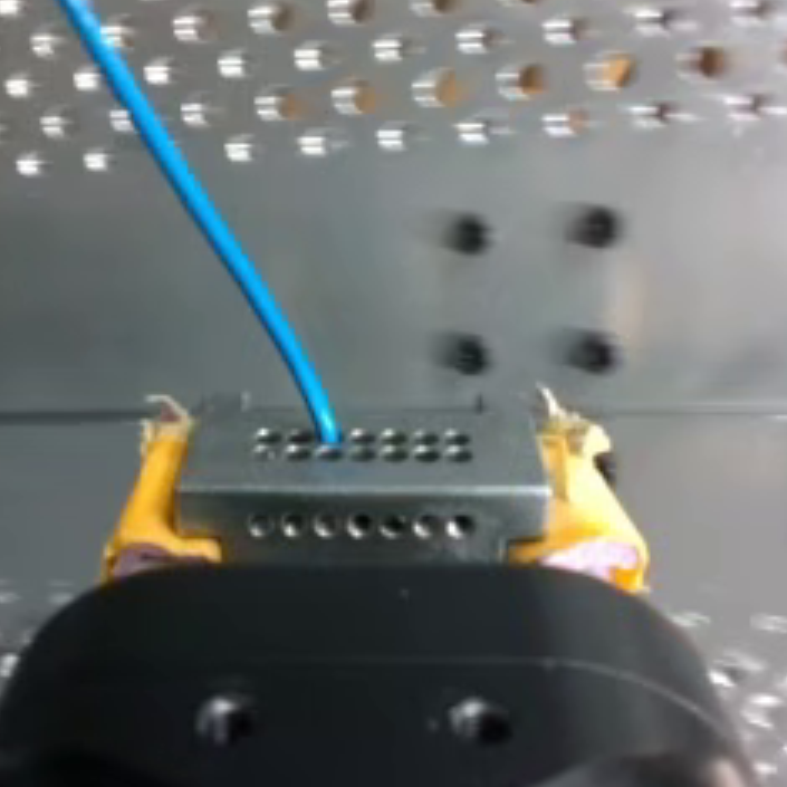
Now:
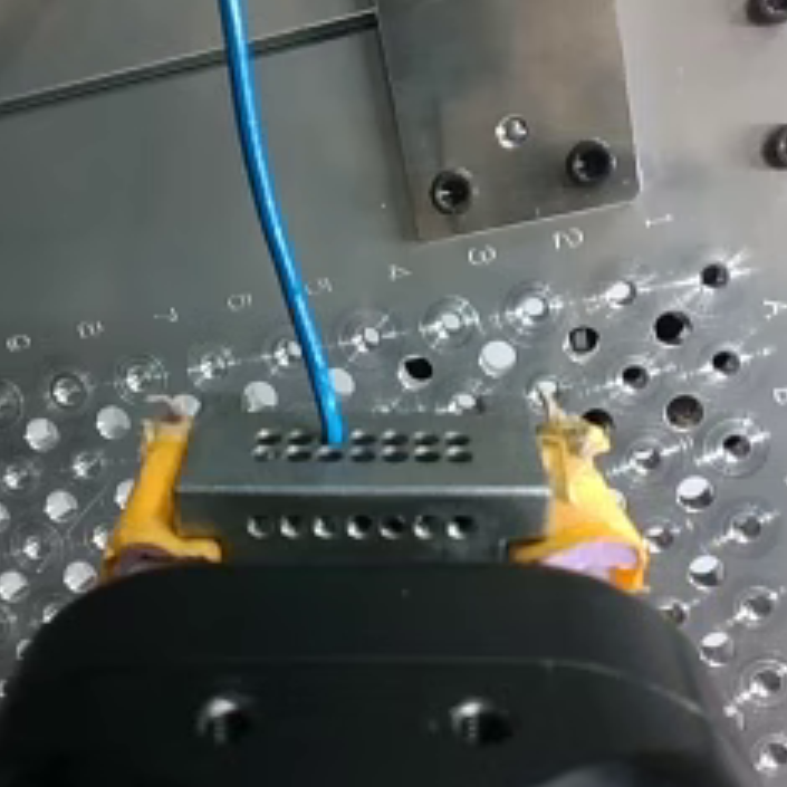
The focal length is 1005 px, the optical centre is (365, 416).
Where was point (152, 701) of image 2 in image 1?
on the gripper
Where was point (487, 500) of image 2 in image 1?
moved
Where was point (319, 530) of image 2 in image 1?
moved
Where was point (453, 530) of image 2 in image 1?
moved
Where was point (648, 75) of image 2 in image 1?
out of view
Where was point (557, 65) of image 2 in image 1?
out of view
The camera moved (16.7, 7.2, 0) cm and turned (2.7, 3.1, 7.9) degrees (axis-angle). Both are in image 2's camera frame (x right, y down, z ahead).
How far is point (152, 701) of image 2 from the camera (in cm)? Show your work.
Match in image 1: it moves with the camera, so can't triangulate
Estimated depth ≈ 7.5 cm
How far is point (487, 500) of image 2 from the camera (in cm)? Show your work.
Match in image 1: it moved, so can't triangulate
Estimated depth ≈ 11.4 cm
